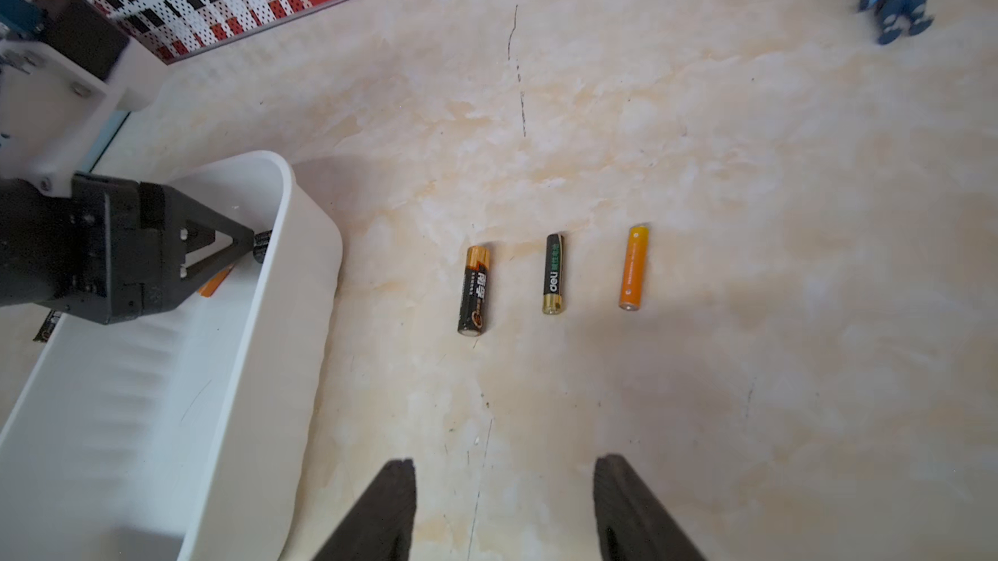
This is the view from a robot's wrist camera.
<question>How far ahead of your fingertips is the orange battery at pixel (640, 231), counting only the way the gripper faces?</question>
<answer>Roughly 13.1 cm ahead of the tips.</answer>
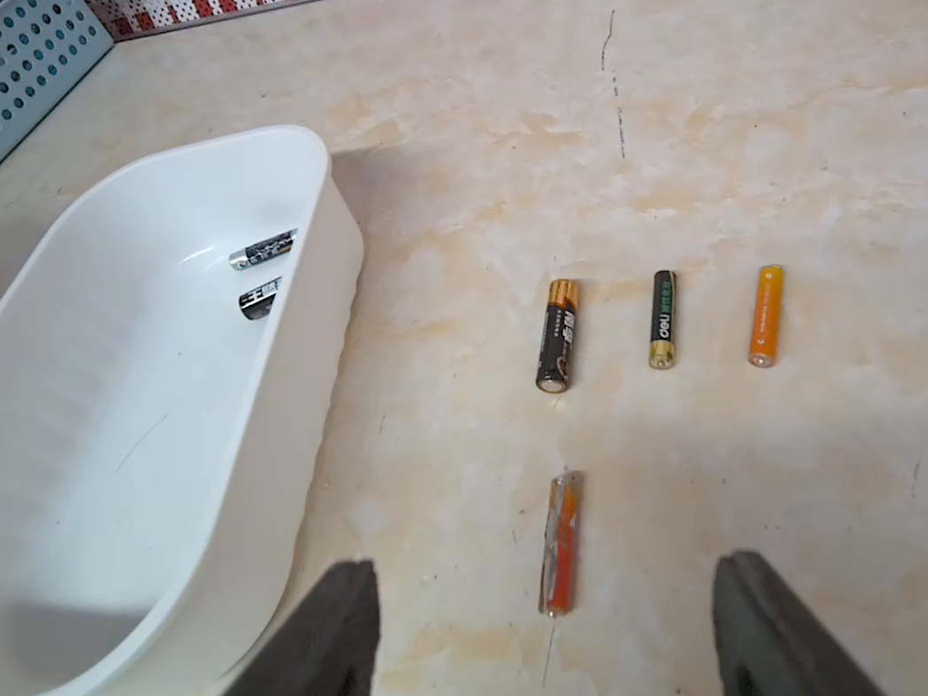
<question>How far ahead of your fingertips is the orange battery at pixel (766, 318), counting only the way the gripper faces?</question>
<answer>Roughly 15.5 cm ahead of the tips.</answer>
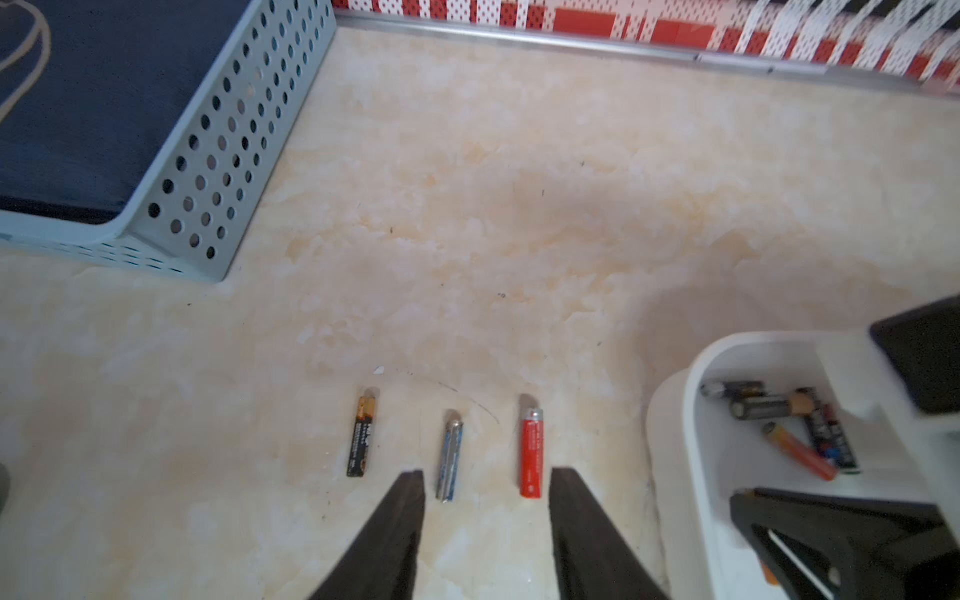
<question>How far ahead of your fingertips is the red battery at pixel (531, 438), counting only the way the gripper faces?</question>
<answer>Roughly 8.6 cm ahead of the tips.</answer>
